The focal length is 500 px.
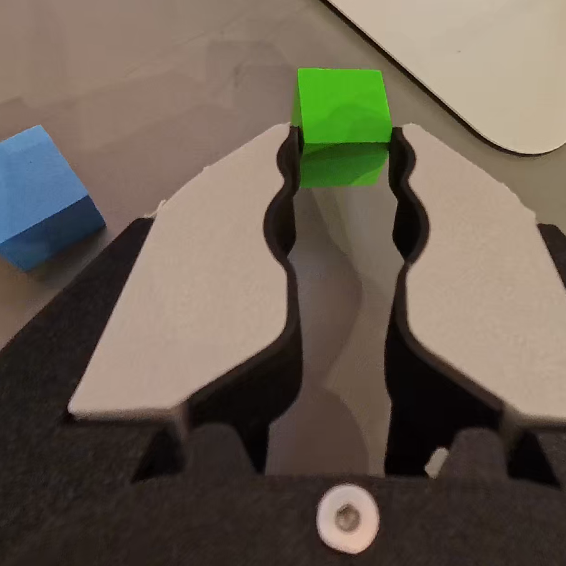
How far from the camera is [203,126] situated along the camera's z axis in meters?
0.17

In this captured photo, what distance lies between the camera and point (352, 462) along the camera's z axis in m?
0.16

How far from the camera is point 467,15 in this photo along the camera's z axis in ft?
0.63

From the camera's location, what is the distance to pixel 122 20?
17.6cm

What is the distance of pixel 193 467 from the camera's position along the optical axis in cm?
6.4

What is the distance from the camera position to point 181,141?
0.555ft

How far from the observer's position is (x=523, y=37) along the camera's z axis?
7.59 inches

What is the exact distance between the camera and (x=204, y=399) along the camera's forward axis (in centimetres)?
7.0

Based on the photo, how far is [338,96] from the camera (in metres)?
0.13
